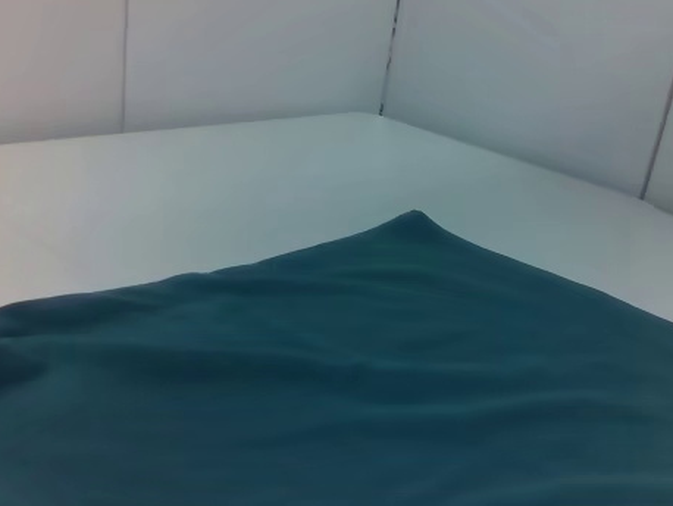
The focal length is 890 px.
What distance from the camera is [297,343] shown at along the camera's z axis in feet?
1.640

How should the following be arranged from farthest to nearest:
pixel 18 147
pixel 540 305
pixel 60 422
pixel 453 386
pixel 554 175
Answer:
1. pixel 554 175
2. pixel 18 147
3. pixel 540 305
4. pixel 453 386
5. pixel 60 422

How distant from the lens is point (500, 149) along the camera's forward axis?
3.479 ft

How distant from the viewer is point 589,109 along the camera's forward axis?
971 millimetres

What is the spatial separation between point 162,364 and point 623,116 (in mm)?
659

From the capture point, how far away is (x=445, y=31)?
109.5 centimetres

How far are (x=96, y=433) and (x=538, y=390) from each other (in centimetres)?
23.6

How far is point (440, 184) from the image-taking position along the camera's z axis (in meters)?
0.887

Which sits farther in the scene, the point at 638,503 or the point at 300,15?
the point at 300,15

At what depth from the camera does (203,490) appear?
1.195 ft

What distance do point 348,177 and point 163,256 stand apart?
0.299m

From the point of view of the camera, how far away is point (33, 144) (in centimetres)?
82.2

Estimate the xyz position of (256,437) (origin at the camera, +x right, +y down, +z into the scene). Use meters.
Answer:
(-0.036, 0.084, 0.406)

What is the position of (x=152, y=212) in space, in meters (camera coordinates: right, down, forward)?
(-0.141, -0.031, 0.695)

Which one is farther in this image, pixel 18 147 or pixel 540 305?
pixel 18 147

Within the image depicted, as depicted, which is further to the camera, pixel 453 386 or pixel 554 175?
pixel 554 175

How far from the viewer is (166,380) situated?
1.452ft

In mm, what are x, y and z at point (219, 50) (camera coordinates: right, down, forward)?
(-126, -220, 982)

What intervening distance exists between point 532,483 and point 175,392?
0.570 ft

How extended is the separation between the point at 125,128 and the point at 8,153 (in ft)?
0.546

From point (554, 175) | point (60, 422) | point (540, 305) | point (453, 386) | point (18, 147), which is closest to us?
point (60, 422)

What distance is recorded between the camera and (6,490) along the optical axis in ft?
1.144

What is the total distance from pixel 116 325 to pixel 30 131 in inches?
16.97
